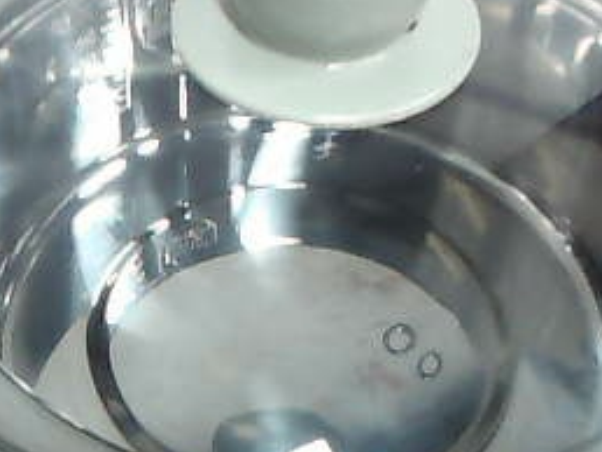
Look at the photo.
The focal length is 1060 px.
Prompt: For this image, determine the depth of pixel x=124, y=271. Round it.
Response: The depth of pixel x=124, y=271 is 0.36 meters.

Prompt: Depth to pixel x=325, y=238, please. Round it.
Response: Pixel x=325, y=238 sits 0.37 meters from the camera.

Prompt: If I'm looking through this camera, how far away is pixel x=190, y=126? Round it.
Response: Pixel x=190, y=126 lies at roughly 0.36 meters from the camera.

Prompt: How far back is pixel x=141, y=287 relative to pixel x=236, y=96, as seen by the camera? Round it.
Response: How much farther pixel x=141, y=287 is than pixel x=236, y=96 from the camera: 0.13 meters.

